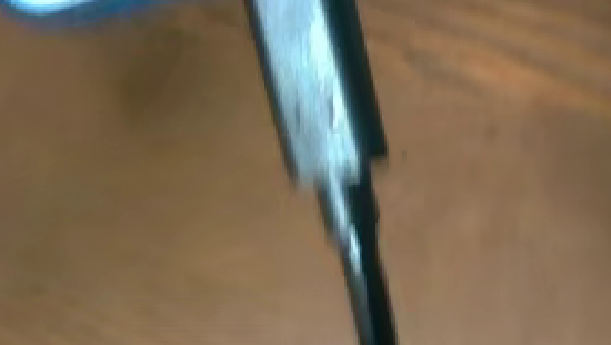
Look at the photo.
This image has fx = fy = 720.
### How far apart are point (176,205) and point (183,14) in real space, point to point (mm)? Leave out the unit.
98

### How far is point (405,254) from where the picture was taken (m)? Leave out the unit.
0.290

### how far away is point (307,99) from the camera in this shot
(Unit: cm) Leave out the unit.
8.1

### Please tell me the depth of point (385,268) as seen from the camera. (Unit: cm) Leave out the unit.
29.0

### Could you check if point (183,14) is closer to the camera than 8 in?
Nope

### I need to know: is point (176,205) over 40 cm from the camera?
Nope

